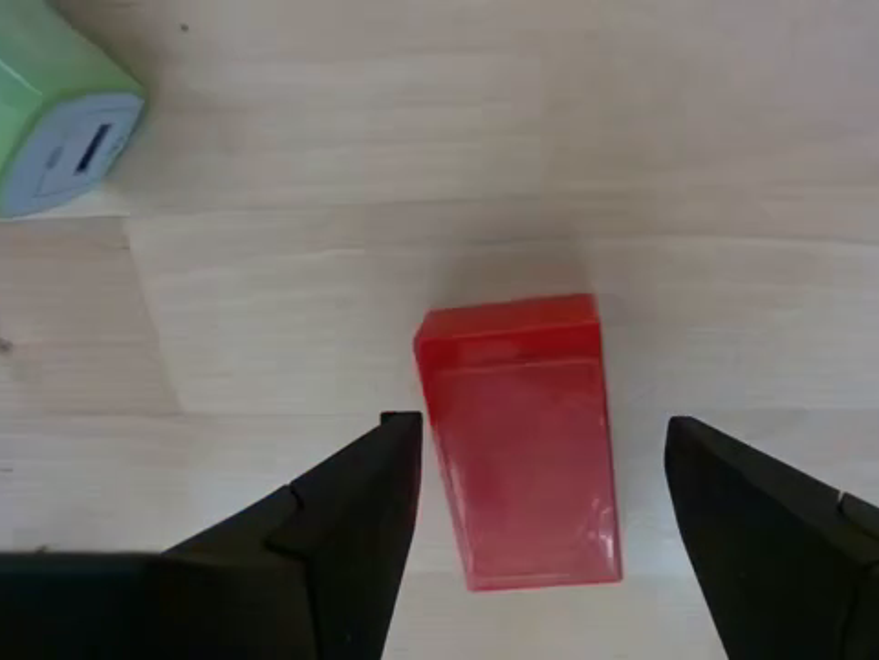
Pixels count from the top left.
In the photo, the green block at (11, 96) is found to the left of the gripper.
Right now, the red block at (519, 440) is 7 mm from the gripper tips.
